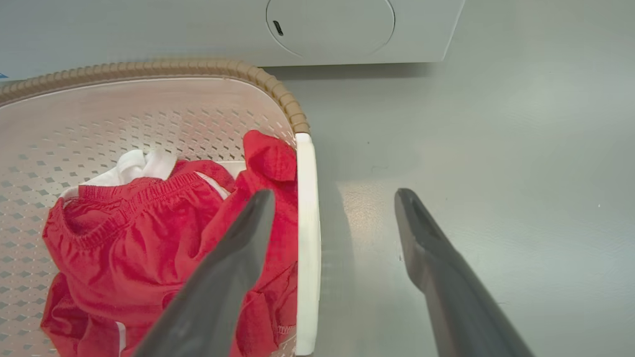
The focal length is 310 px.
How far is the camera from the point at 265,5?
263 millimetres

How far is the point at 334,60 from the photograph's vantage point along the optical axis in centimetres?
32.6

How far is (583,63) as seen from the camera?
313mm

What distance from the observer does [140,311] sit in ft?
0.83

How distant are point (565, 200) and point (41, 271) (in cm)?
48.8

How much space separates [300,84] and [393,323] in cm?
27.4

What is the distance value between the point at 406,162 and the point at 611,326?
236 millimetres

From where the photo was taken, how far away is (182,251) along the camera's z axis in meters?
0.23

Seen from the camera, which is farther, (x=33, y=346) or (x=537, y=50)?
(x=537, y=50)

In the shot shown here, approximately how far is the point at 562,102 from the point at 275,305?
34.9cm

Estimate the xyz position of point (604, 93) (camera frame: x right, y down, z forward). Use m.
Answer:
(0.307, -0.092, 0.299)

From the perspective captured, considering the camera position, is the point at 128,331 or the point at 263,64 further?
the point at 263,64

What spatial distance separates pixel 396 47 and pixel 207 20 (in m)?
0.17

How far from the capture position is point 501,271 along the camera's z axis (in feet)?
0.88

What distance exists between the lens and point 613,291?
0.799 ft

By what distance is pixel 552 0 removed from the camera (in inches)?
13.53

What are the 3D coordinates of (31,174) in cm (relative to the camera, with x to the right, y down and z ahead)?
(-24.5, -0.3, 28.0)

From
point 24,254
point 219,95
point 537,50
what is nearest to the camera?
point 219,95

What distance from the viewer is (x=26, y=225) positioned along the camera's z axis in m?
0.28

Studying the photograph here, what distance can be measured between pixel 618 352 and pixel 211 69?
0.40m

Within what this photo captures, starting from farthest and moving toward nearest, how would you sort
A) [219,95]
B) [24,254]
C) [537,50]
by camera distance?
[537,50] → [24,254] → [219,95]

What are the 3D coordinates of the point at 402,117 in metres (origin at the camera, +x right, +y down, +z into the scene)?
(0.093, -0.067, 0.333)
